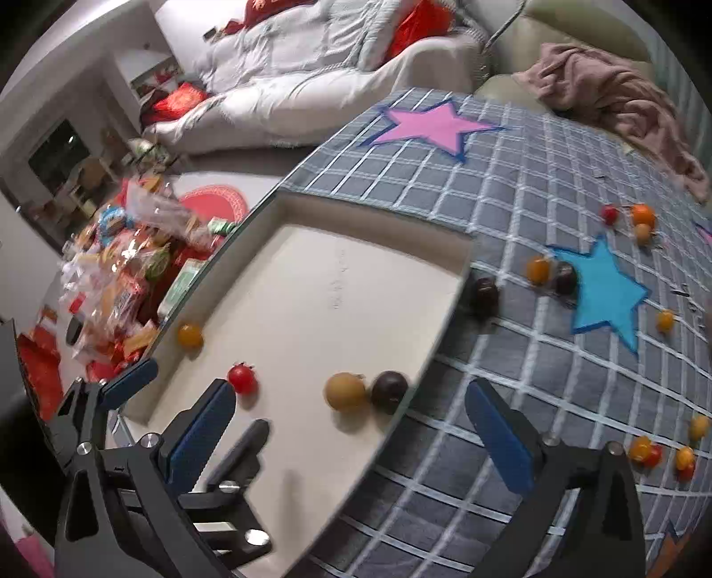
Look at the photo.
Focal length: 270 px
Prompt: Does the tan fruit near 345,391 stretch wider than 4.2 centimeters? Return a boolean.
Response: false

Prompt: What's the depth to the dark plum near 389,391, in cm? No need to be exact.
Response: 15 centimeters

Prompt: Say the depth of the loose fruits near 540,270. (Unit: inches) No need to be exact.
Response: 7 inches

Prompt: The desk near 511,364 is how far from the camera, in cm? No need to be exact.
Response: 16 centimeters

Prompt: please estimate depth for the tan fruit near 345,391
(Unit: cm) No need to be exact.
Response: 16 centimeters

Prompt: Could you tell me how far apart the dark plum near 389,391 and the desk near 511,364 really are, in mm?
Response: 89 millimeters

